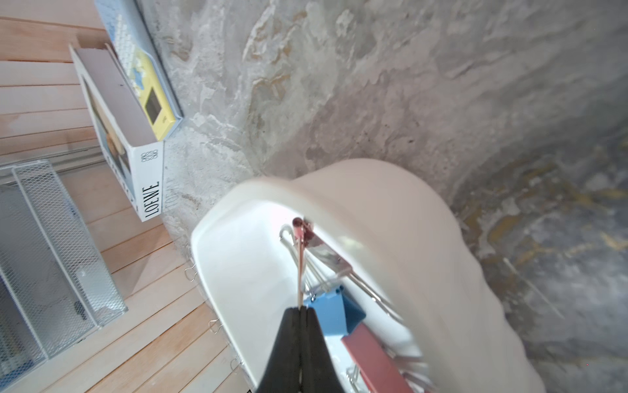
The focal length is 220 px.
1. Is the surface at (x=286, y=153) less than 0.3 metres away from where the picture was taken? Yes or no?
yes
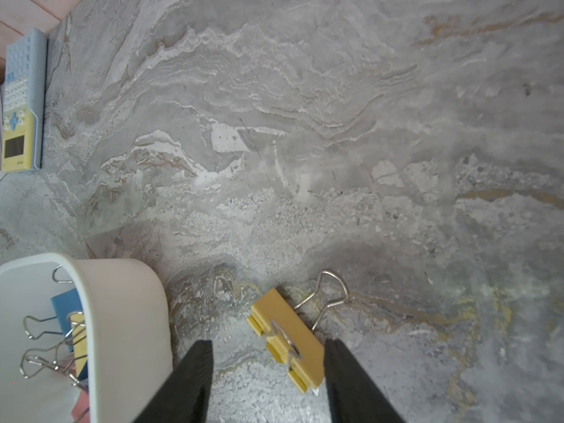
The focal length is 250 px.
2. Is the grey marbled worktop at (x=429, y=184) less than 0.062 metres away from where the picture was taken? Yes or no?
no
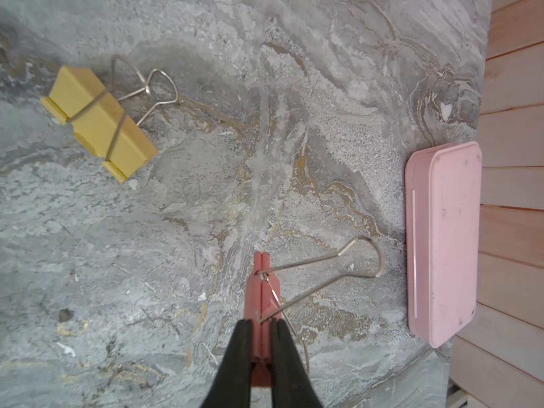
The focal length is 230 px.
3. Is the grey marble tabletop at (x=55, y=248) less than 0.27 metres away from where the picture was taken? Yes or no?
yes
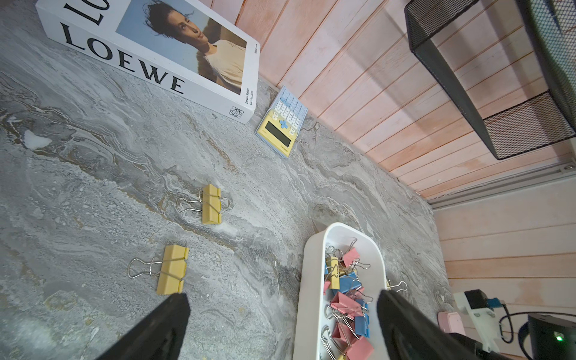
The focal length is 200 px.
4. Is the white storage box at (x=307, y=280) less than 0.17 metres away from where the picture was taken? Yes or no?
no
